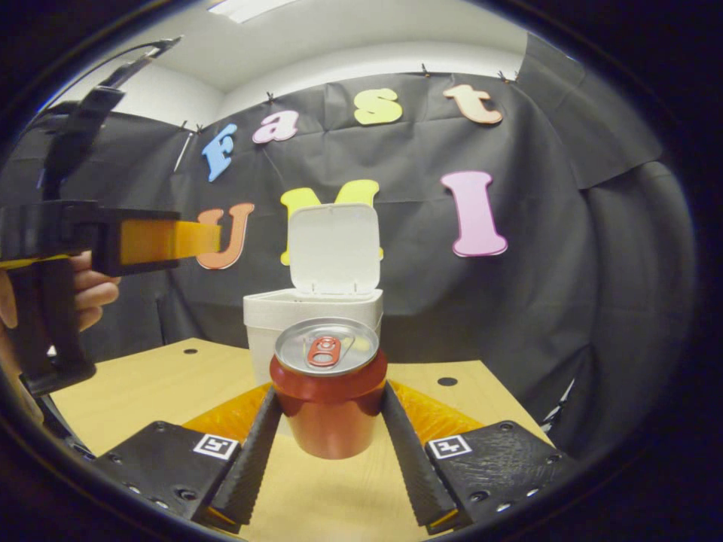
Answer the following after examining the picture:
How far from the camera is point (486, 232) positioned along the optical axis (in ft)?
2.004

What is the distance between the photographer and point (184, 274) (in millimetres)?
868

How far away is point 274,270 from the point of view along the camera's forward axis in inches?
31.65

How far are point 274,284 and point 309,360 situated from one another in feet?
2.457

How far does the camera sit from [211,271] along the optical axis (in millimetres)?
846

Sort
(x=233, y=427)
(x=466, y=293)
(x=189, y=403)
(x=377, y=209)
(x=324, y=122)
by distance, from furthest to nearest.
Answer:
(x=324, y=122) > (x=377, y=209) > (x=466, y=293) > (x=189, y=403) > (x=233, y=427)

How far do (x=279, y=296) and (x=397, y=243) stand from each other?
16.44 inches

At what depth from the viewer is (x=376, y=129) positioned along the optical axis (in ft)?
2.510

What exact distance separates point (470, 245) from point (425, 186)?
0.251 meters

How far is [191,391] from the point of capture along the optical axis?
1.381 ft

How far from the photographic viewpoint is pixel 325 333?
0.126 meters

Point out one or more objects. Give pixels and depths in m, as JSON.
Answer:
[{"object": "pop can", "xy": [327, 397], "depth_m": 0.094}, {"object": "wooden table", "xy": [152, 391], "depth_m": 0.356}, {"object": "white bin", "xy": [273, 321], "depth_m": 0.307}]

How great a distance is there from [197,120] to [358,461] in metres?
2.020

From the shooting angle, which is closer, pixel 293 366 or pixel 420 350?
pixel 293 366

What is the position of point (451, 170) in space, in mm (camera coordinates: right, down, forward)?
(296, -364, 671)

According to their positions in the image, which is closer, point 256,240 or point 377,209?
point 377,209

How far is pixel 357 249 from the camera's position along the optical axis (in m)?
0.473

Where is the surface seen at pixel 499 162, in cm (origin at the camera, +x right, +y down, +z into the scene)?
(45.8, -39.9, 60.7)
